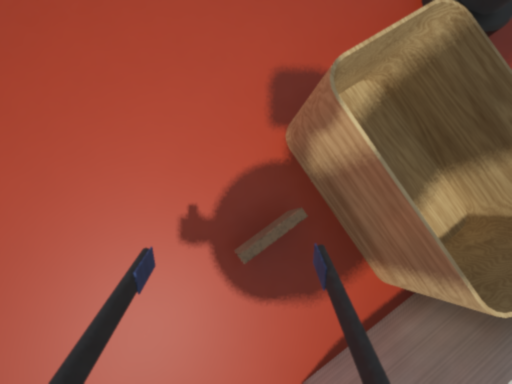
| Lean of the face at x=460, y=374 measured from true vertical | 0° |
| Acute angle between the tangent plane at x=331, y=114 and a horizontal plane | 90° |
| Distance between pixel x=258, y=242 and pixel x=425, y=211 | 0.157 m |
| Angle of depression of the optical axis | 78° |
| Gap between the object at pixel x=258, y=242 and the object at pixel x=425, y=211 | 0.031 m |
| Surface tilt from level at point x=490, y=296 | 90° |
